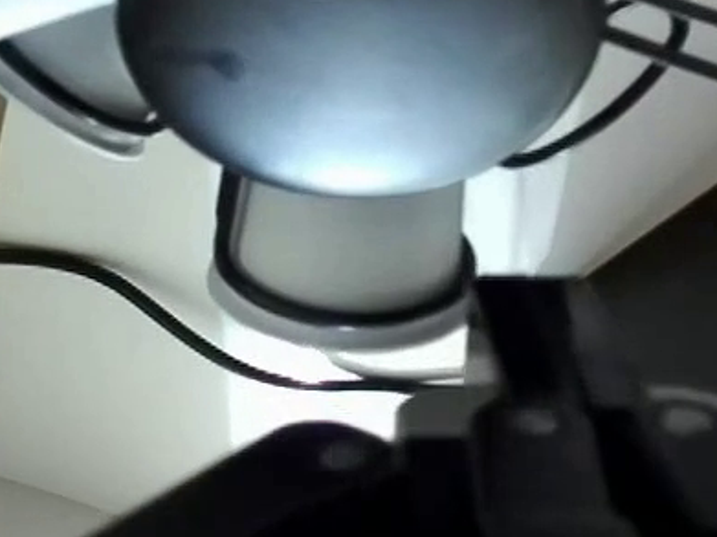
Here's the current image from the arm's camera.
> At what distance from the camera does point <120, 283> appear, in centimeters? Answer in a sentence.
Point <120, 283> is at a depth of 75.3 centimeters.
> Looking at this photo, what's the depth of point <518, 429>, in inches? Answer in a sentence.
Point <518, 429> has a depth from the camera of 5.0 inches.
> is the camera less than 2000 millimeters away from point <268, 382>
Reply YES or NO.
YES.
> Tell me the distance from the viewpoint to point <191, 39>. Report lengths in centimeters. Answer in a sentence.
The z-distance from the camera to point <191, 39> is 17.8 centimeters.
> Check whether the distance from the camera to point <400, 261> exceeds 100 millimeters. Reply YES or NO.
YES.
